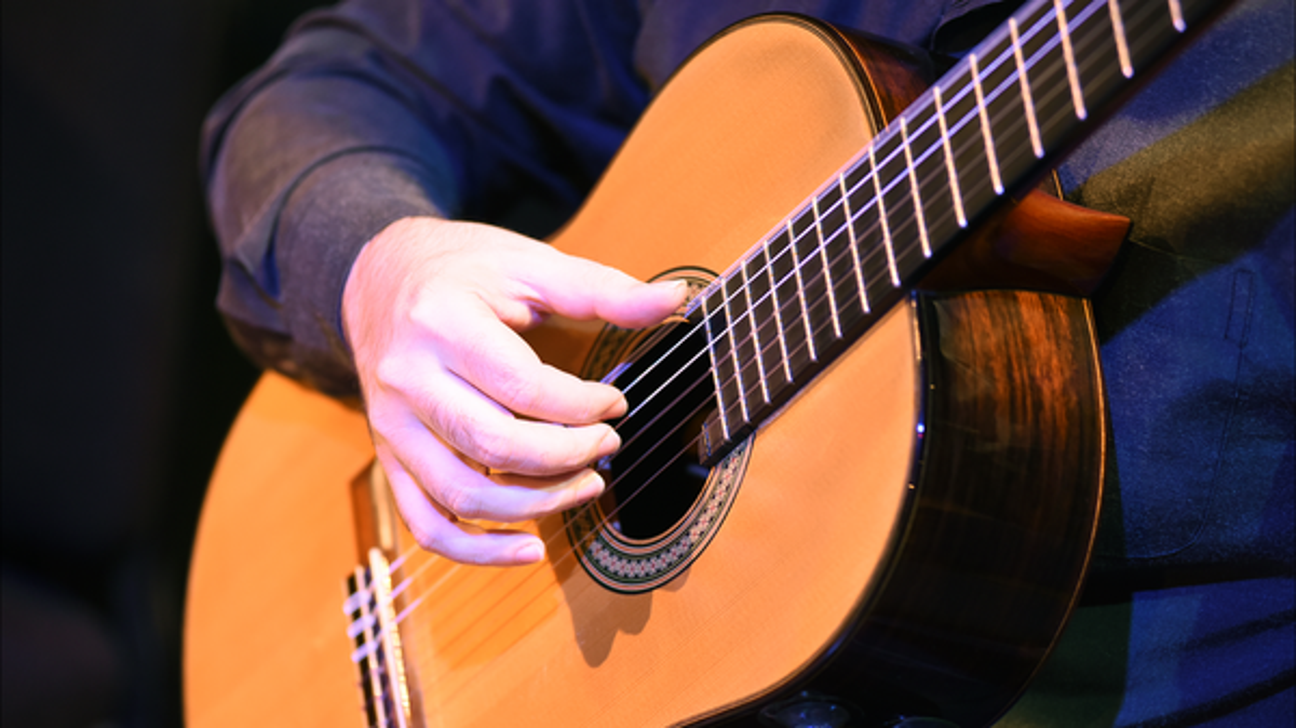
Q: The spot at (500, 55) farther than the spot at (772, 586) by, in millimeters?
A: The additional distance from the camera to the spot at (500, 55), beyond the spot at (772, 586), is 270mm.
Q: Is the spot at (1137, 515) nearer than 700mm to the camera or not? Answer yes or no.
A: Yes.
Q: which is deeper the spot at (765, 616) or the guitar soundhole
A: Of the spot at (765, 616) and the guitar soundhole, the one farther from the camera is the guitar soundhole.
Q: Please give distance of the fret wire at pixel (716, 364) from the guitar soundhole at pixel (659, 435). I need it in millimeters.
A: distance from the fret wire at pixel (716, 364) to the guitar soundhole at pixel (659, 435) is roughly 51mm
